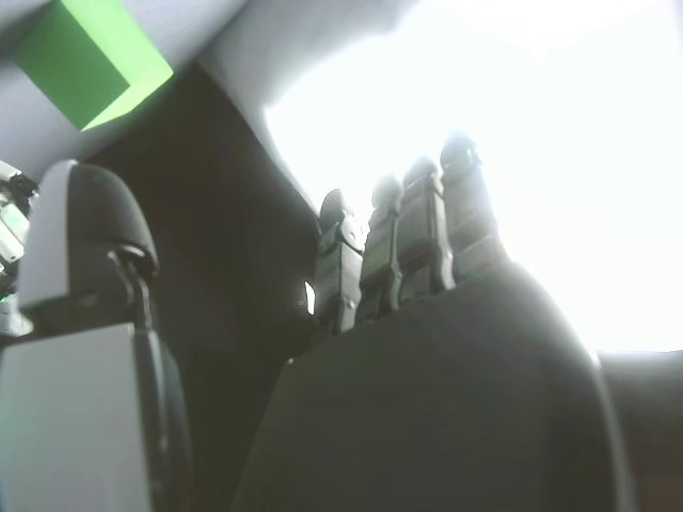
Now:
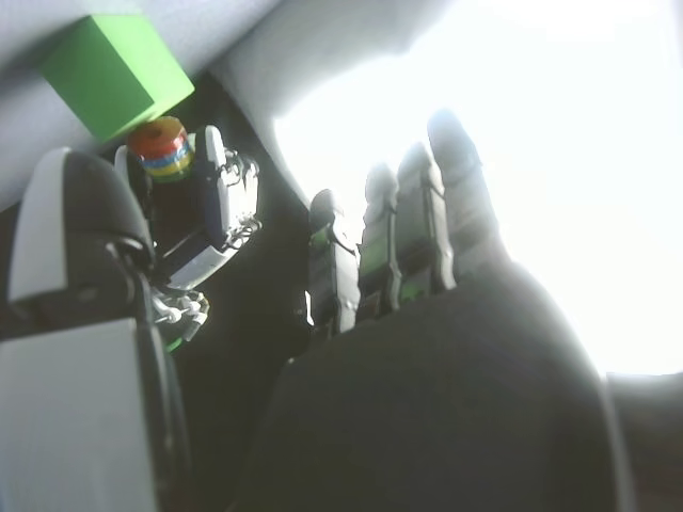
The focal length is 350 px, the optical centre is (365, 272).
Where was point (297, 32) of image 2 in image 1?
[281, 16]
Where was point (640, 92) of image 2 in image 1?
[636, 59]
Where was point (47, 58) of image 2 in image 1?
[19, 45]
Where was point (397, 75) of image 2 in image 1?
[386, 55]
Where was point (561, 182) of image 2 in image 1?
[559, 159]
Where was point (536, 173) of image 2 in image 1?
[532, 150]
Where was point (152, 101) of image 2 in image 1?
[127, 85]
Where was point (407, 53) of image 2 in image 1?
[394, 32]
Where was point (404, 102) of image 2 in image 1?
[395, 83]
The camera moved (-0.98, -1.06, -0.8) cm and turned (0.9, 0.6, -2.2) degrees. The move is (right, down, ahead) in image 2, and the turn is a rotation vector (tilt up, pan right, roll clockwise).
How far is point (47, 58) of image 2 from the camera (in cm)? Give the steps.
Same point in image 1: (19, 45)
Lens distortion: too large to triangulate
Depth by eye ≈ 23.0 cm
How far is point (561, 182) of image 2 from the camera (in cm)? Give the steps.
Same point in image 1: (559, 159)
Lens distortion: small
Corrected for the turn = (559, 159) rotated by (-0.9, -0.6, 2.2) degrees = (557, 173)
Shift in y = 173 − 182 = -9 px, too small to triangulate
Depth by eye ≈ 44.5 cm
